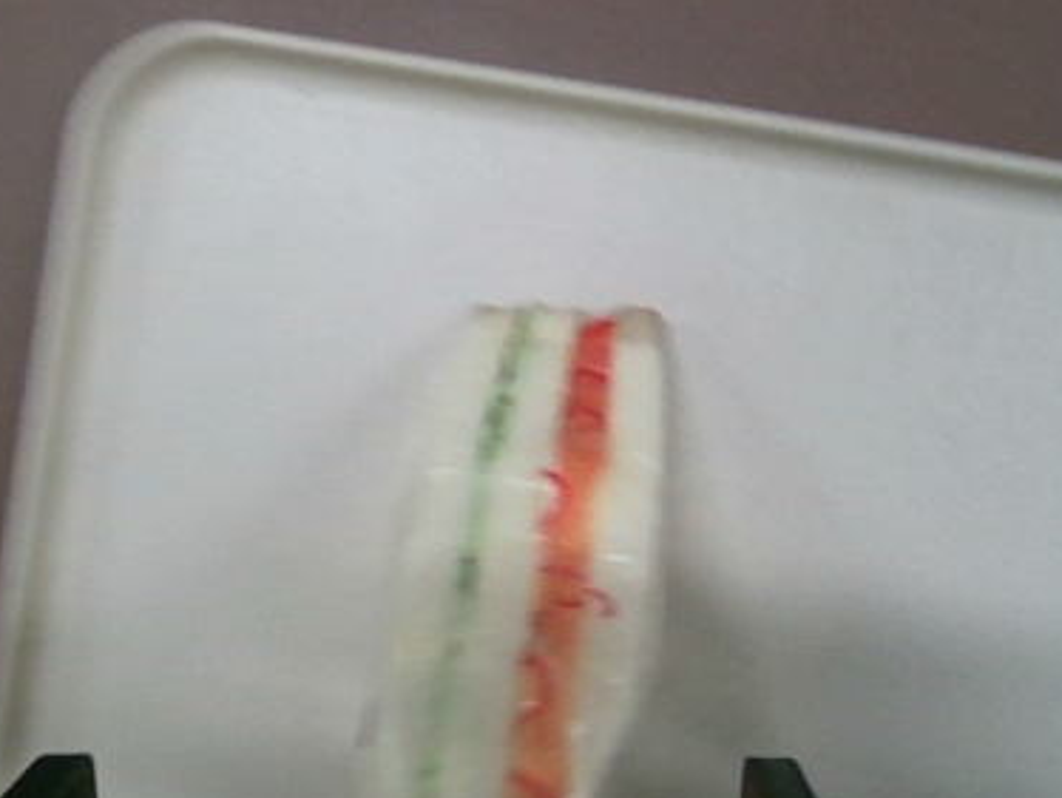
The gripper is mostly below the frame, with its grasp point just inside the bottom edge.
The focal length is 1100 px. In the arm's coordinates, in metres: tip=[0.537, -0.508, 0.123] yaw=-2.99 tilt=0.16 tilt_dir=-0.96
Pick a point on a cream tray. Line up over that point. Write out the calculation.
Cream tray: at (1015, 495)
Going straight down, the gripper lands at: (461, 695)
Gap right in the image ≈ 0.130 m
Gap up in the image ≈ 0.030 m
Image right, in the arm's axes = (cos(yaw), sin(yaw)) = (cos(-2.99), sin(-2.99)) = (-0.989, -0.151)
Image up, in the arm's axes = (-sin(yaw), cos(yaw)) = (0.151, -0.989)
Move = gap right × image right + gap up × image up = 0.130 × (-0.989, -0.151) + 0.030 × (0.151, -0.989) = (-0.124, -0.049) m
Target = tip + move = (0.537, -0.508) + (-0.124, -0.049) = (0.413, -0.557) m
Distance to move = √((-0.124)² + (-0.049)²) = 0.133 m
Lined up to begin with (within 0.02 m)? 0.133 ≥ 0.02, so no
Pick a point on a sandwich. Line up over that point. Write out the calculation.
Sandwich: at (518, 620)
Going straight down, the gripper lands at: (461, 695)
Gap right in the image ≈ 0.010 m
Gap up in the image ≈ 0.012 m
Image right, in the arm's axes = (cos(yaw), sin(yaw)) = (cos(-2.99), sin(-2.99)) = (-0.989, -0.151)
Image up, in the arm's axes = (-sin(yaw), cos(yaw)) = (0.151, -0.989)
Move = gap right × image right + gap up × image up = 0.010 × (-0.989, -0.151) + 0.012 × (0.151, -0.989) = (-0.008, -0.013) m
Target = tip + move = (0.537, -0.508) + (-0.008, -0.013) = (0.529, -0.521) m
Distance to move = √((-0.008)² + (-0.013)²) = 0.015 m
Lined up to begin with (within 0.02 m)? 0.015 < 0.02, so yes
